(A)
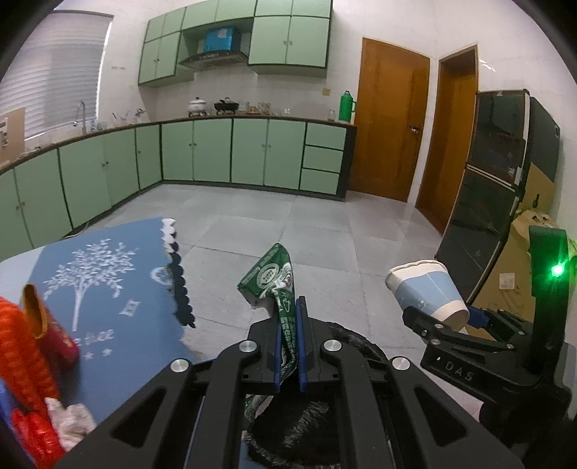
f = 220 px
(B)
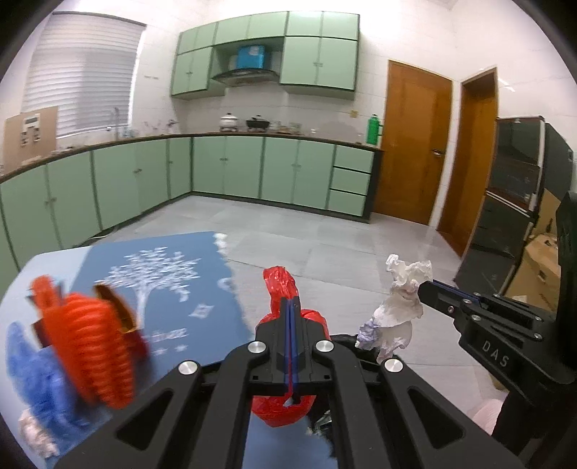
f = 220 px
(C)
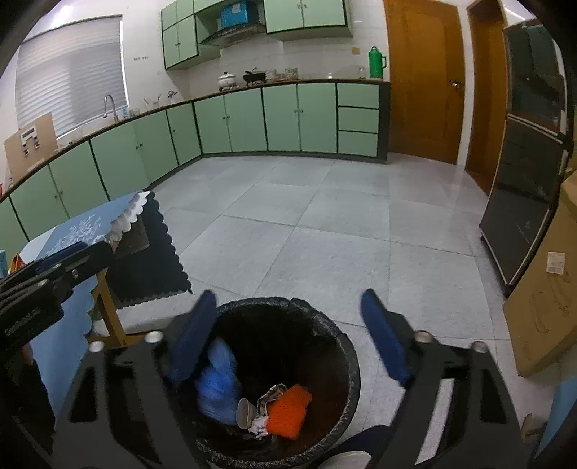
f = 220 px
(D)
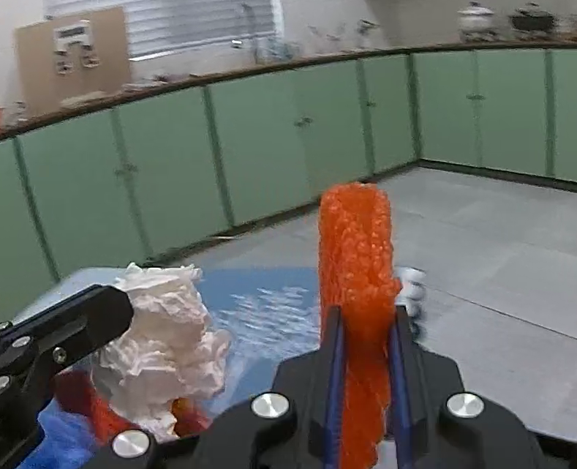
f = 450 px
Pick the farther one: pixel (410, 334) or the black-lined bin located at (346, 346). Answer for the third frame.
black-lined bin located at (346, 346)
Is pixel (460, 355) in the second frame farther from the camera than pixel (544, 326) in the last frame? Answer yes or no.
no
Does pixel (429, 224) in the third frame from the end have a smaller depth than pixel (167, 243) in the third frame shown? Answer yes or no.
no
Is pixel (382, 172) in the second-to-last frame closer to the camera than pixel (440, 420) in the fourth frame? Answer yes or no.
no
